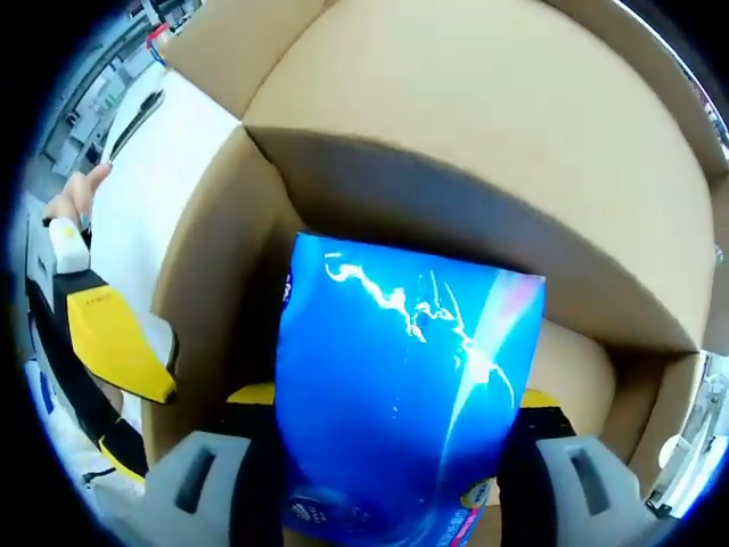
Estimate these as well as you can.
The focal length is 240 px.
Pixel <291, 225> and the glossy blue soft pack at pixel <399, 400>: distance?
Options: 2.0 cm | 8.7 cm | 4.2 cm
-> 8.7 cm
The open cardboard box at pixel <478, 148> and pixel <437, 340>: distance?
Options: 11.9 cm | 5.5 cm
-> 5.5 cm
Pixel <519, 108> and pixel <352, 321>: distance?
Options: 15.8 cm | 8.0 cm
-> 8.0 cm
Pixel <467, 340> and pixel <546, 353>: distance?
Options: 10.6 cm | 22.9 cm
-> 10.6 cm
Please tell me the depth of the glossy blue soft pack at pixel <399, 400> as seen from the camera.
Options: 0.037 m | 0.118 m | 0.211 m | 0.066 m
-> 0.066 m
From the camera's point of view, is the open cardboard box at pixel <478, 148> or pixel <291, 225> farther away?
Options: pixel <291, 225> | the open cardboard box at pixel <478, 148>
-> pixel <291, 225>
